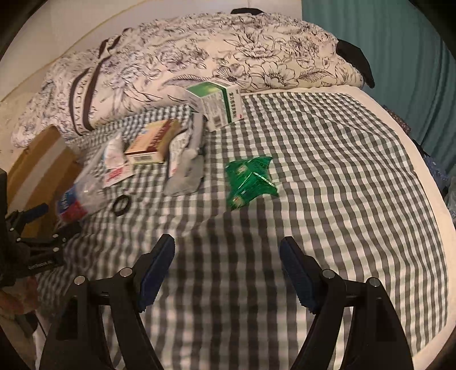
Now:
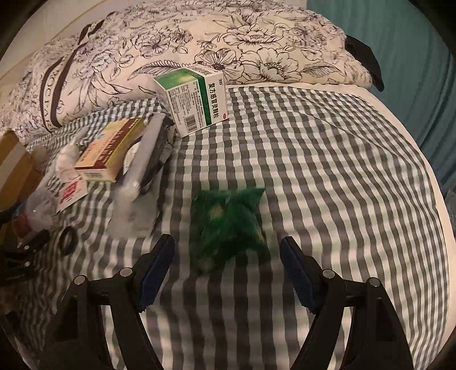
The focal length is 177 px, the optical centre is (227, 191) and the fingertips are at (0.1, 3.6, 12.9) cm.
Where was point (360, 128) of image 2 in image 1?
[343, 118]
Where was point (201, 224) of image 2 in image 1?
[232, 177]
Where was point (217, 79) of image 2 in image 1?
[235, 89]
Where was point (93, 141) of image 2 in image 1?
[137, 136]
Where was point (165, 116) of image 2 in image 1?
[203, 114]
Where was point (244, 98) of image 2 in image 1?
[254, 103]
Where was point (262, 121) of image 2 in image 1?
[268, 119]
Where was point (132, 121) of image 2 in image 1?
[170, 120]
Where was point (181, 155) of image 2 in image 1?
[213, 142]
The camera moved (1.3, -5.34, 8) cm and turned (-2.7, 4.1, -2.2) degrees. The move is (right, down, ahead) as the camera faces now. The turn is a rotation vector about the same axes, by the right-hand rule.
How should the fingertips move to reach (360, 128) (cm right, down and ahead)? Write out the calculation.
Match in image 1: (343, 118)
Lens distortion: large, but it mostly cancels out here
Without the rotation = (343, 118) rotated by (2.7, -4.1, 2.2) degrees = (330, 116)
Parallax in x = 330 - 360 = -30 px
Pixels from centre = 330 - 227 = 103 px
Depth = (focal length * move right - pixels from centre * move ahead) / parallax = (177 * 1.3 - 103 * 8) / (-30) = (230.1 - 824) / (-30) = -593.9 / (-30) = 19.8 cm
Right of the camera: about 20.0 cm
Down from the camera: about -9.5 cm
From the fingertips = (right, down, depth) - fingertips = (20.0, -9.5, 19.8) - (0.1, 3.6, 12.9) = (19.9, -13.1, 6.9) cm
Between the fingers? no
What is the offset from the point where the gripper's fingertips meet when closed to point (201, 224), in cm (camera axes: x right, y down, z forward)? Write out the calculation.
Match in image 1: (232, 177)
Lens distortion: small
Without the rotation = (232, 177) rotated by (2.7, -4.1, 2.2) degrees = (220, 169)
Parallax in y = 169 - 224 = -55 px
Pixels from centre = 169 - 191 = -22 px
Depth = (focal length * move down - pixels from centre * move ahead) / parallax = (177 * (-5.34) - (-22) * 8) / (-55) = (-945.18 - (-176)) / (-55) = -769.18 / (-55) = 14.0 cm
Right of the camera = (x - centre x) * depth / focal length = (201 - 227) * 14.0 / 177 = -2.1 cm
Down from the camera = (y - centre y) * depth / focal length = (224 - 191) * 14.0 / 177 = 2.6 cm
From the fingertips = (right, down, depth) - fingertips = (-2.1, 2.6, 14.0) - (0.1, 3.6, 12.9) = (-2.2, -1.0, 1.1) cm
Between the fingers? maybe
